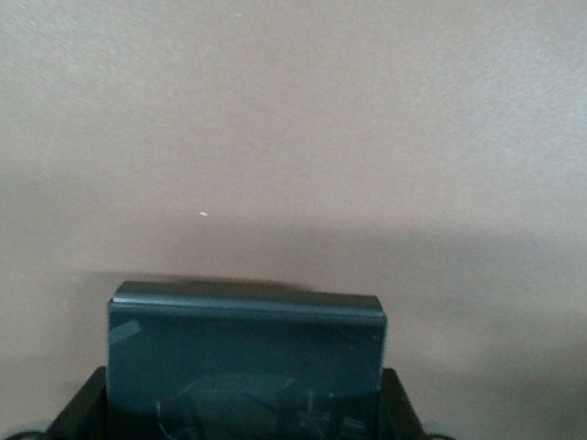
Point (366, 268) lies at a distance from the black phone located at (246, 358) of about 2.4 inches.
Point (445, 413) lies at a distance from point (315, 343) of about 3.4 inches.
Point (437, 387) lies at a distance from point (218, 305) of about 3.9 inches.
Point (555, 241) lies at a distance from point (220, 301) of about 4.9 inches.
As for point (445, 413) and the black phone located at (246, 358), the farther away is point (445, 413).
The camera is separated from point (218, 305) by 5.0 inches.
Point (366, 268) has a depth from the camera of 6.8 inches.
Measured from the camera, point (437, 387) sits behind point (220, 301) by 2.2 inches.
